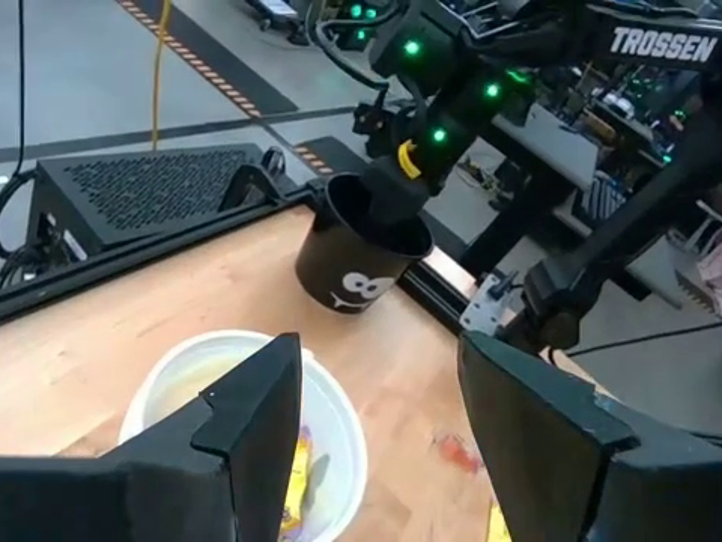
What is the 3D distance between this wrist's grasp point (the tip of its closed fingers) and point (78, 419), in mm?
331

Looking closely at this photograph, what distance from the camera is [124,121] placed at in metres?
2.140

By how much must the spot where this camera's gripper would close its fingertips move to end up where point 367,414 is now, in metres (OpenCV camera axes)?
(0.003, 0.128, 0.394)

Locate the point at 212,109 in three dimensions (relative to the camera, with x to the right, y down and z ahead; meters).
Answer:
(-0.821, -0.894, 2.651)

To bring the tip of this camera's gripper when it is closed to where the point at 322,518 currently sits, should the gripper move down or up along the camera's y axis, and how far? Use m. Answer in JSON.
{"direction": "down", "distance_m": 0.136}

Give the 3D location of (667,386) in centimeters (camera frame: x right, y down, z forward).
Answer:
(188.6, 71.2, 309.6)

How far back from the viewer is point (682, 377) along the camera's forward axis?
3.323 meters

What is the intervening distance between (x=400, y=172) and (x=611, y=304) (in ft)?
11.581

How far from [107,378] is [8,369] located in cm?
6.9

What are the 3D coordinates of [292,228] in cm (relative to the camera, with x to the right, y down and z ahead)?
(-9.5, -5.9, 67.1)

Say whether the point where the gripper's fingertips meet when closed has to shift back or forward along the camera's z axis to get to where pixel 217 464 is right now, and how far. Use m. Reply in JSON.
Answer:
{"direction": "back", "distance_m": 0.054}

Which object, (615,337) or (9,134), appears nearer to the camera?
(9,134)

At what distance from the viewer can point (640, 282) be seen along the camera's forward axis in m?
1.178

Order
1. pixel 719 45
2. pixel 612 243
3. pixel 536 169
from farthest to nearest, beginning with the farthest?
pixel 536 169, pixel 612 243, pixel 719 45

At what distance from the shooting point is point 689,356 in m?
3.673

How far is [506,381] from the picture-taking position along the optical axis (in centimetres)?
8.2

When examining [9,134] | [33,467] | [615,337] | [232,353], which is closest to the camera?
[33,467]

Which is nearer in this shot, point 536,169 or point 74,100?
point 536,169

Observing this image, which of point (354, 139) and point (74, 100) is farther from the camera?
point (354, 139)

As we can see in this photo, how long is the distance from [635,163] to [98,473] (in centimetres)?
415.4

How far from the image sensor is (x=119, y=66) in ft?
8.081

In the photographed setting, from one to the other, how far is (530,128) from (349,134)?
2214 millimetres

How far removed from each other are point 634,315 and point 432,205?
1758 millimetres

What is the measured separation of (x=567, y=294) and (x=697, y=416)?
10.109 ft

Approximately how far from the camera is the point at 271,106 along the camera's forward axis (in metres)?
3.069

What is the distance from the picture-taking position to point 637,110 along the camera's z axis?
3787 millimetres

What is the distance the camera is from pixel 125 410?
370 millimetres
